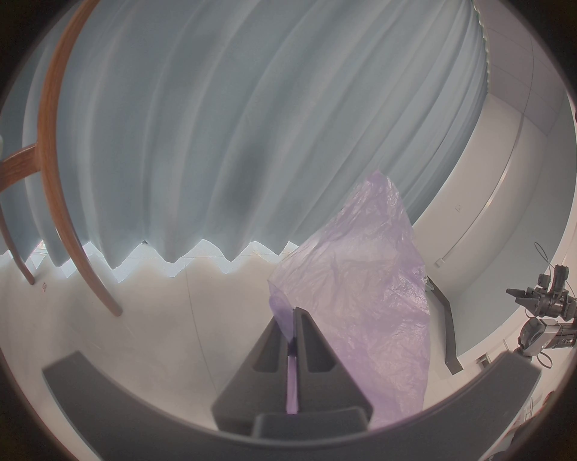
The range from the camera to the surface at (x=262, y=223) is 520 millimetres.
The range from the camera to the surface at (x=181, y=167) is 243 millimetres.
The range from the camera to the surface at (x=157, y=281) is 335 millimetres.
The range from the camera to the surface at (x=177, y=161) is 227 millimetres.
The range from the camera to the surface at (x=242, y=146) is 307 millimetres.
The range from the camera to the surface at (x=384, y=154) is 529 millimetres.
